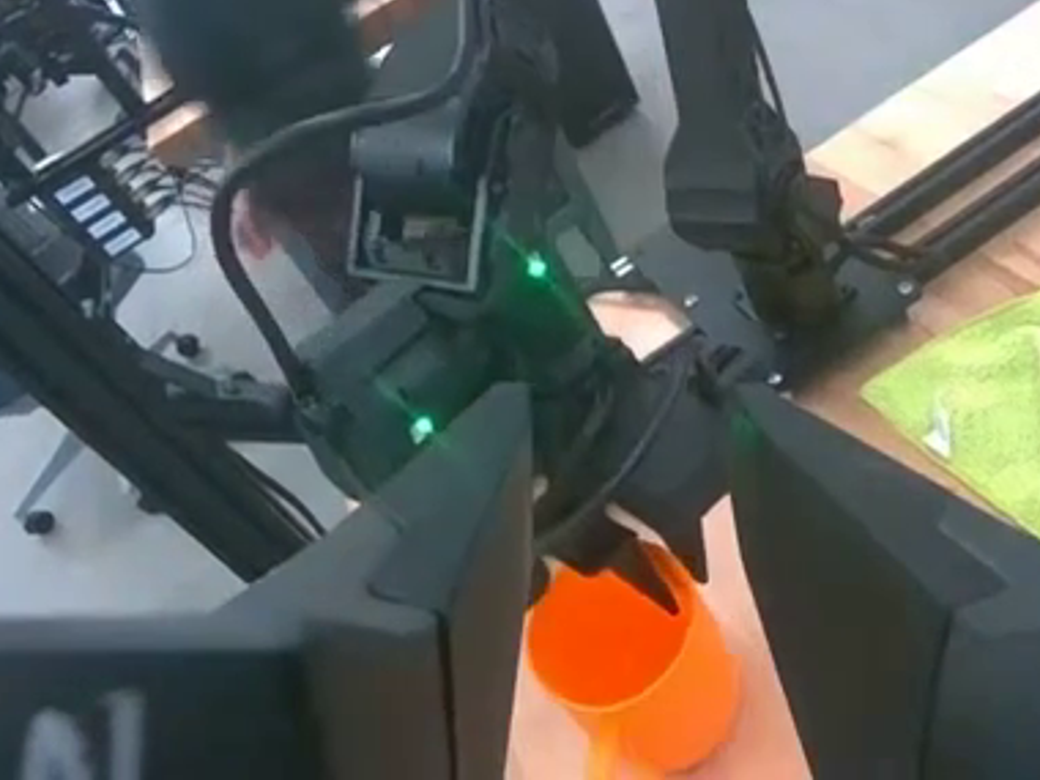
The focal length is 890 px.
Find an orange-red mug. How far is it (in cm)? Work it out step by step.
Location: (628, 650)
Edge pixels: (558, 704), (714, 620)
Span in pixels = sqrt((714 - 558)^2 + (704 - 620)^2) = 177 px
Real span ≈ 8.3 cm
Distance = focal length * real span / span in pixels = 890 * 8.3 / 177 = 41.7 cm
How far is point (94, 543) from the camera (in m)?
2.227
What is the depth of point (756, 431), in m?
0.096
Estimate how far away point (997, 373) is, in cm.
53.1
